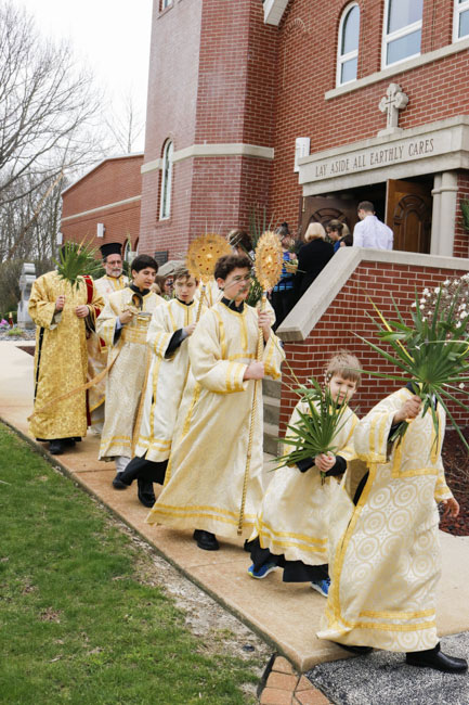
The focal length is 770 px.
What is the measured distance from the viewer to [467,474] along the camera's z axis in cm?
705

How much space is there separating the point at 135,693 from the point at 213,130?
13.7m

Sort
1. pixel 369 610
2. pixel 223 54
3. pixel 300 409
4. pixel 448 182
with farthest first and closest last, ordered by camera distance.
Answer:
1. pixel 223 54
2. pixel 448 182
3. pixel 300 409
4. pixel 369 610

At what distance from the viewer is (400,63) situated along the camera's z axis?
12.1 metres

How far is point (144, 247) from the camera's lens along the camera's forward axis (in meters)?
18.4

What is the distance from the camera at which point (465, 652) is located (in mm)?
3812

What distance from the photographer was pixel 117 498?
6.41m

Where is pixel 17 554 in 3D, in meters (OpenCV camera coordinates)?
(-1.43, 1.33, 5.04)

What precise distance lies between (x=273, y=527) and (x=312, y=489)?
318 mm

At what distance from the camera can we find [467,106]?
35.8 ft

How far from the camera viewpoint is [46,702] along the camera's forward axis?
3242 mm

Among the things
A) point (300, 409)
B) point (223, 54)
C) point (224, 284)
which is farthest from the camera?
point (223, 54)

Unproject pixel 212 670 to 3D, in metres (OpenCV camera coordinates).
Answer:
(-0.10, 1.49, 3.60)

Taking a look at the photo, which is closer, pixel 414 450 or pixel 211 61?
pixel 414 450

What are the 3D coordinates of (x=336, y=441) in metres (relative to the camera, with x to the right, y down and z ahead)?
(0.57, 0.50, 4.25)

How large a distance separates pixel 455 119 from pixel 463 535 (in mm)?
6395

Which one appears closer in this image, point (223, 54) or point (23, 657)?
point (23, 657)

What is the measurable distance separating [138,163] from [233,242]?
59.7 ft

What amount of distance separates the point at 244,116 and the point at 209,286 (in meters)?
10.2

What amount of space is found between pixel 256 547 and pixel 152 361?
2.25 m

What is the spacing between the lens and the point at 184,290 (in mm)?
6164

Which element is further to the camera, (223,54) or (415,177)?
(223,54)

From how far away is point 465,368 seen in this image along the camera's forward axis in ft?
10.7
